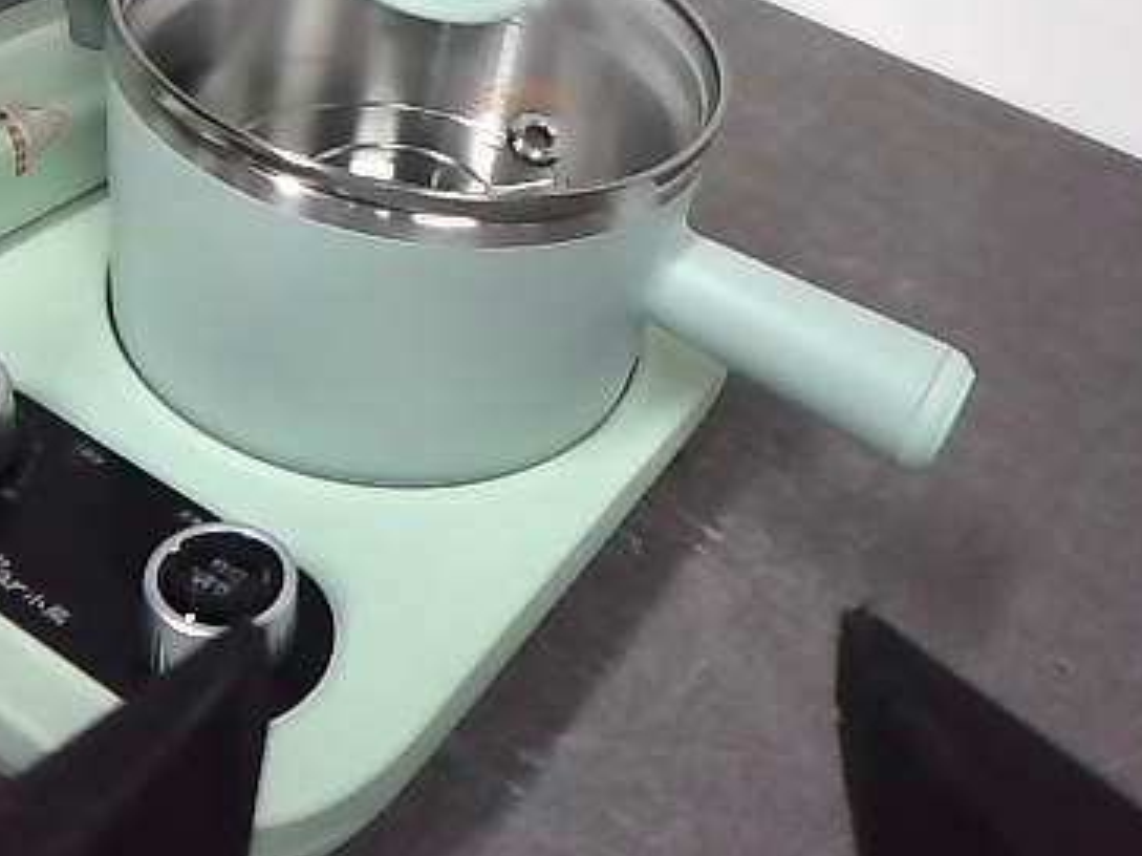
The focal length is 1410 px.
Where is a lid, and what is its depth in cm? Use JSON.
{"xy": [432, 29], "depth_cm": 37.8}
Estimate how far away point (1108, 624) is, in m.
0.464
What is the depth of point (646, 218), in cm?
34.6
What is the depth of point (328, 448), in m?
0.360
